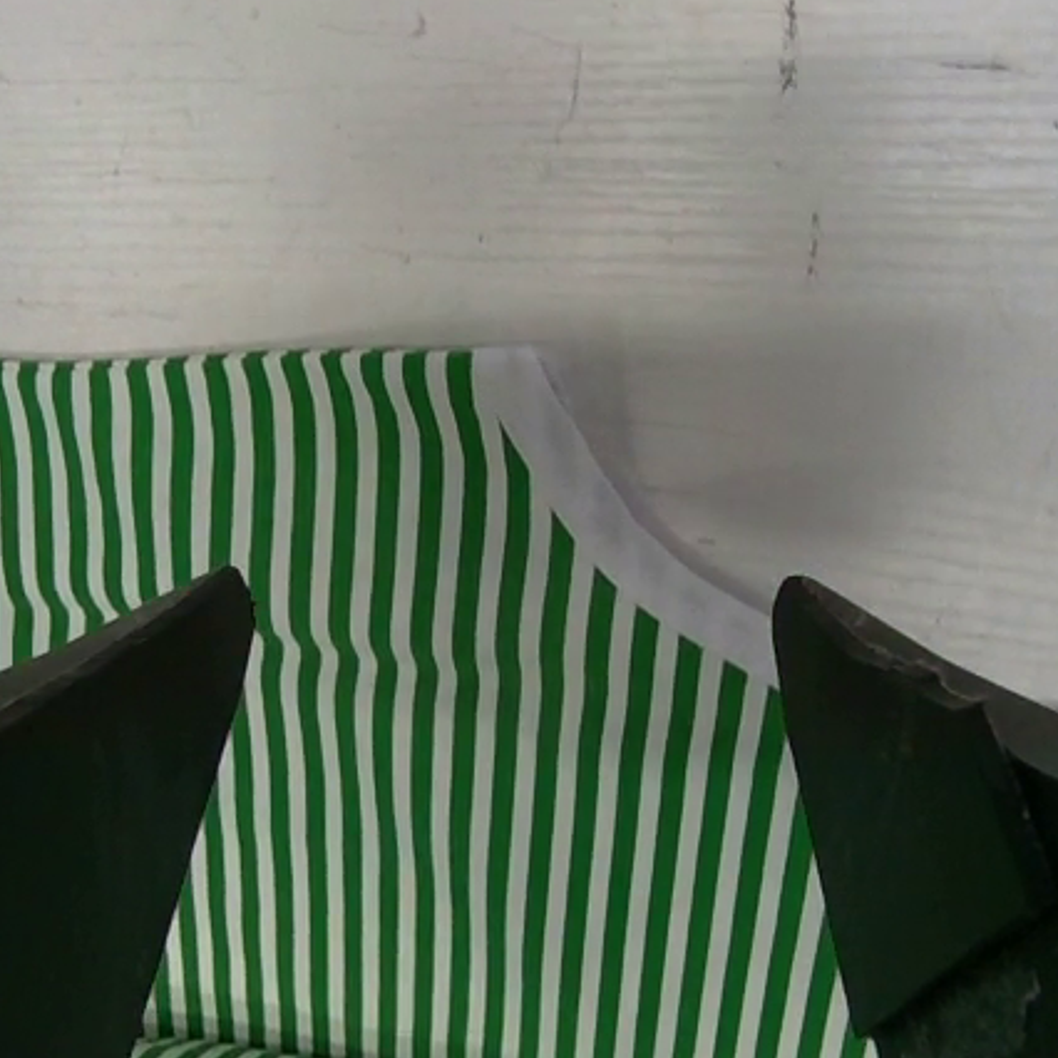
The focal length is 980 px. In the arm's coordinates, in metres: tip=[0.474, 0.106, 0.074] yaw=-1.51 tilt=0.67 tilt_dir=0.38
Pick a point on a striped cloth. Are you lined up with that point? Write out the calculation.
Striped cloth: at (502, 843)
Spot straight below the gripper: (585, 503)
Gap right in the image ≈ -0.019 m
Gap up in the image ≈ -0.088 m
Image right, in the arm's axes = (cos(yaw), sin(yaw)) = (cos(-1.51), sin(-1.51)) = (0.061, -0.998)
Image up, in the arm's axes = (-sin(yaw), cos(yaw)) = (0.998, 0.061)
Move = gap right · image right + gap up · image up = -0.019 · (0.061, -0.998) + (-0.088) · (0.998, 0.061) = (-0.089, 0.014) m
Goal = tip + move = (0.474, 0.106) + (-0.089, 0.014) = (0.385, 0.120) m
Length of the move = √((-0.089)² + 0.014²) = 0.090 m
Lined up (within 0.02 m)? 0.090 ≥ 0.02, so no
